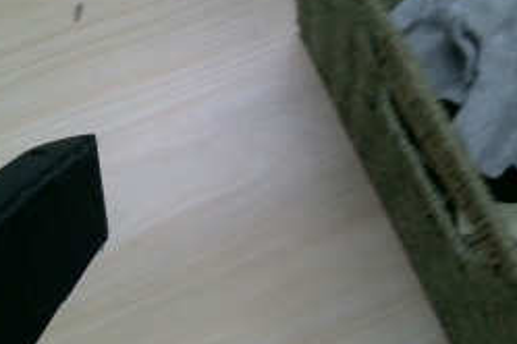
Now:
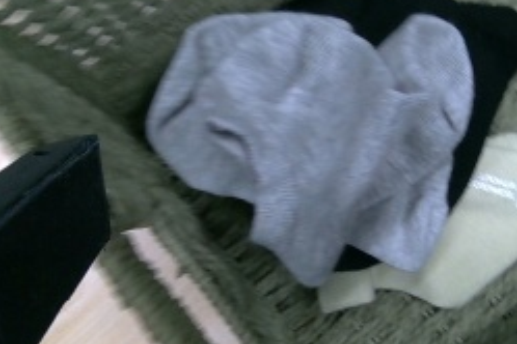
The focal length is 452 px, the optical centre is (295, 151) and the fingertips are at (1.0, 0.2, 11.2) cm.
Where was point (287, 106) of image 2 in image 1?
[496, 43]
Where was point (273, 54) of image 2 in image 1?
[494, 5]
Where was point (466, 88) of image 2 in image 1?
out of view
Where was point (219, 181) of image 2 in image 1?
[432, 81]
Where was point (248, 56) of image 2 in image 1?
[471, 4]
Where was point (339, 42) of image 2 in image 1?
out of view
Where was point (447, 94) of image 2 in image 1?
out of view
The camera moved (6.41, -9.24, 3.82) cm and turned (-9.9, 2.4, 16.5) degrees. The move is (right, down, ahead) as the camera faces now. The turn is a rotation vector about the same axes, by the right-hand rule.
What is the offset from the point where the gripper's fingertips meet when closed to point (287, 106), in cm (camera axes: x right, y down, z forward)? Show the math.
Same point in image 1: (496, 43)
Lens distortion: small
Without the rotation = (496, 43) rotated by (9.9, -2.4, -16.5) degrees = (435, -95)
Disparity in y = -95 - 106 = -201 px
Pixels from centre = -95 - 151 = -246 px
Depth = (focal length * move down - pixels from centre * move ahead) / disparity = (452 * (-9.24) - (-246) * 3.82) / (-201) = (-4176.48 - (-939.72)) / (-201) = -3236.76 / (-201) = 16.1 cm
Right of the camera = (x - centre x) * depth / focal length = (287 - 295) * 16.1 / 452 = -0.3 cm
Down from the camera = (y - centre y) * depth / focal length = (106 - 151) * 16.1 / 452 = -1.6 cm
From the fingertips = (right, down, depth) - fingertips = (-0.3, -1.6, 16.1) - (1.0, 0.2, 11.2) = (-1.3, -1.8, 4.9) cm
Would the fingertips close on that exact spot? no
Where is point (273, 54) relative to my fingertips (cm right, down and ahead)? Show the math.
Same point in image 1: (494, 5)
Lens distortion: small
Without the rotation = (494, 5) rotated by (9.9, -2.4, -16.5) degrees = (424, -136)
Disparity in y = -136 - 54 = -190 px
Pixels from centre = -136 - 151 = -287 px
Depth = (focal length * move down - pixels from centre * move ahead) / disparity = (452 * (-9.24) - (-287) * 3.82) / (-190) = (-4176.48 - (-1096.34)) / (-190) = -3080.14 / (-190) = 16.2 cm
Right of the camera = (x - centre x) * depth / focal length = (273 - 295) * 16.2 / 452 = -0.8 cm
Down from the camera = (y - centre y) * depth / focal length = (54 - 151) * 16.2 / 452 = -3.5 cm
From the fingertips = (right, down, depth) - fingertips = (-0.8, -3.5, 16.2) - (1.0, 0.2, 11.2) = (-1.8, -3.7, 5.0) cm
Would the fingertips close on that exact spot? no
